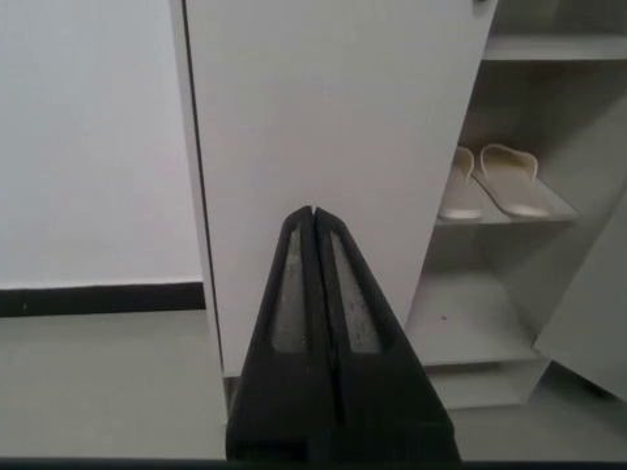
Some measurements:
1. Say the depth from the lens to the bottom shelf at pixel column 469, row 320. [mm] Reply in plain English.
I'd estimate 647 mm.
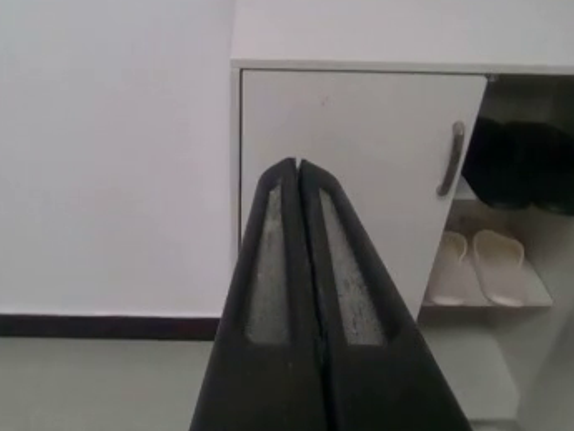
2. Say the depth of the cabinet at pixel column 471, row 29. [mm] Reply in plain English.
I'd estimate 549 mm.
